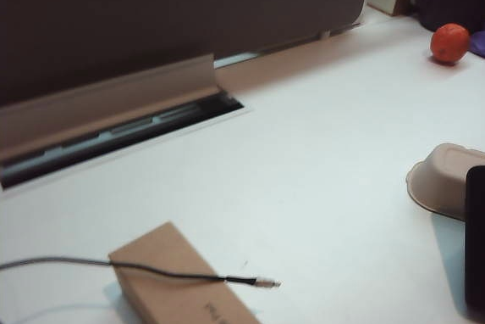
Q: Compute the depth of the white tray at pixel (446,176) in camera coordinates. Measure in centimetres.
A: The camera is 49.9 cm from the white tray at pixel (446,176).
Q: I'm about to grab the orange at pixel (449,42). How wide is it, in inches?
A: Roughly 3.1 in.
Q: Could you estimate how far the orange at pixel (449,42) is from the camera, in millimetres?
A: Estimated at 804 mm.
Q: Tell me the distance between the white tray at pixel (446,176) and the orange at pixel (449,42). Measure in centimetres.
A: About 45.0 cm.
